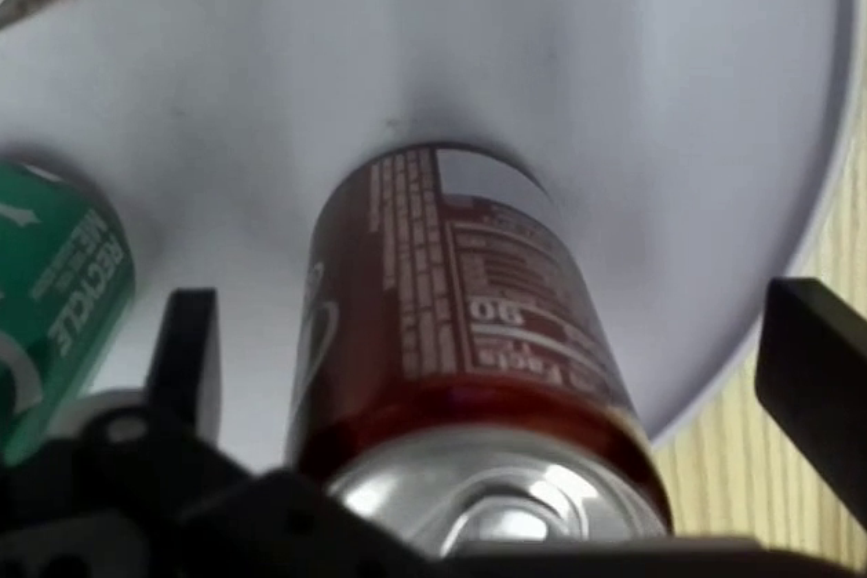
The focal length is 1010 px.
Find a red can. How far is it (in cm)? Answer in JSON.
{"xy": [463, 316], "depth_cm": 15.5}
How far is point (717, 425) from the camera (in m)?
0.245
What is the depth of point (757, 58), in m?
0.204
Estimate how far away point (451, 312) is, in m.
0.157
